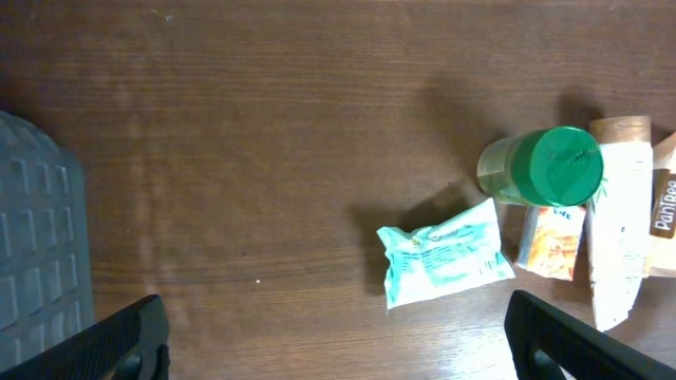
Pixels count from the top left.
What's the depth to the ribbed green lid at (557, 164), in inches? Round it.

11 in

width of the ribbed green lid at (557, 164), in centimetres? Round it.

7 cm

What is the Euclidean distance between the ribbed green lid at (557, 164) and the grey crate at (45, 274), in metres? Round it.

0.39 m

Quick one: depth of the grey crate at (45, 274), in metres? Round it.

0.23 m

